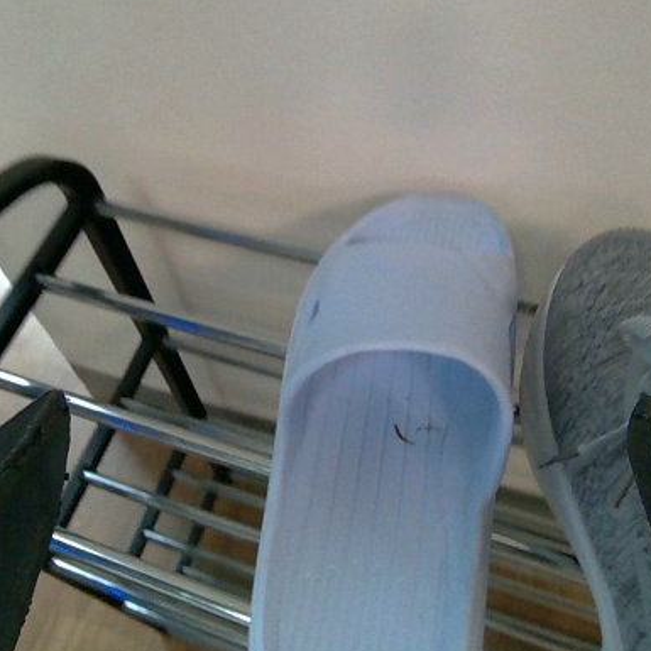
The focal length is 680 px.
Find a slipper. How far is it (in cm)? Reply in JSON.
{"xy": [393, 428], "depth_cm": 29.2}
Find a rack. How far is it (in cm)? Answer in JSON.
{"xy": [156, 535], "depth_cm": 64.2}
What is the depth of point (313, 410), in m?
0.30
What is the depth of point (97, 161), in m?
0.44
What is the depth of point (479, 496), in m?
0.26
